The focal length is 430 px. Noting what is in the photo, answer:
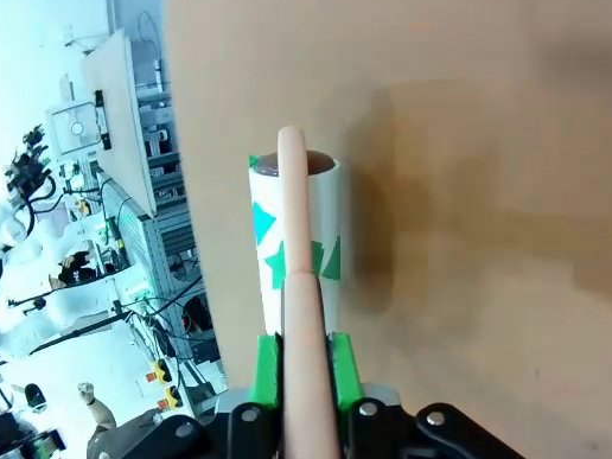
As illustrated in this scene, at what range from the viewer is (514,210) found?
0.496 feet

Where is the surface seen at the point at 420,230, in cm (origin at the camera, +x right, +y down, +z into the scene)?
(5.4, 0.0, 19.7)

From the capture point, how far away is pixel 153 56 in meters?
3.125

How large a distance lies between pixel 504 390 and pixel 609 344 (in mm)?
62

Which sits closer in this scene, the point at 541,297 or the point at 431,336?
the point at 541,297

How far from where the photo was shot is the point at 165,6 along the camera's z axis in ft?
1.231

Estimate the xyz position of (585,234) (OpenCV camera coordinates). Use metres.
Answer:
(0.098, 0.000, 0.128)

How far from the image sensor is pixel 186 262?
4.797ft

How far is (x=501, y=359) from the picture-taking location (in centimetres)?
17.5

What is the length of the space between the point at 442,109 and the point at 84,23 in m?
5.217

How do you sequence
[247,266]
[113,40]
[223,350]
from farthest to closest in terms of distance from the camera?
[113,40] → [223,350] → [247,266]

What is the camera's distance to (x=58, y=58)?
399.5 cm

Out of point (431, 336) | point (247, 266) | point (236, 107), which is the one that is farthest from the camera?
point (247, 266)

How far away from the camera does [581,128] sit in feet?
0.390

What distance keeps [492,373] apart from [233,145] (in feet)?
0.811

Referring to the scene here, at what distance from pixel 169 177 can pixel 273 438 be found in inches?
55.44

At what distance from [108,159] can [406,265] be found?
1852mm

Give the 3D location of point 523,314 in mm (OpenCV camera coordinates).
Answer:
(90, 34, 159)

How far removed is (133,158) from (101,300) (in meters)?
0.506

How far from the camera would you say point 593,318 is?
132 mm

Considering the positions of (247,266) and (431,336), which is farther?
(247,266)

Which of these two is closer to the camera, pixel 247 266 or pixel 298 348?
pixel 298 348

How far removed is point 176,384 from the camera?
5.146ft
